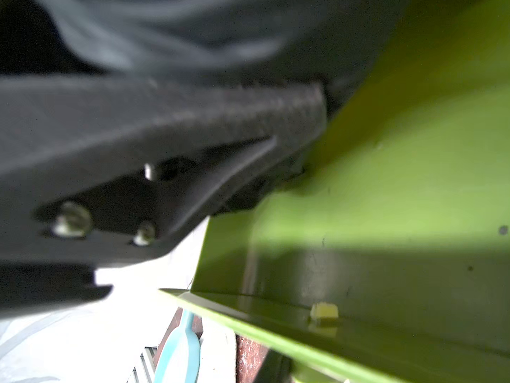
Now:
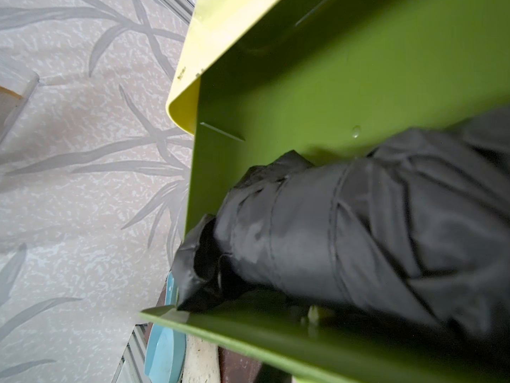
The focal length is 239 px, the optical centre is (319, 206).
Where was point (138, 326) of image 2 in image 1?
[147, 349]
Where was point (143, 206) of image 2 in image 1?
hidden
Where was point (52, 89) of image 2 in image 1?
hidden
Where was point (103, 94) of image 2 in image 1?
hidden
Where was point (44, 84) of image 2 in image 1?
hidden
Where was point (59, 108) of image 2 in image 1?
hidden
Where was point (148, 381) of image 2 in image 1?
out of view
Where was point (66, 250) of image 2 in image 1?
hidden
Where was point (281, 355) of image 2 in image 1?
on the gripper
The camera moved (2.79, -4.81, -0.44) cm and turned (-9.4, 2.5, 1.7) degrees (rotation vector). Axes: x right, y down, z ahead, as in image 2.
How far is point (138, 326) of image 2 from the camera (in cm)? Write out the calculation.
In image 1: (147, 349)
Lens distortion: small, but non-square pixels can throw off triangulation
Depth by eye ≈ 60.7 cm
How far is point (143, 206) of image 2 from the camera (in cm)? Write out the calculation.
In image 1: hidden, so can't triangulate
Depth by eye ≈ 59.4 cm
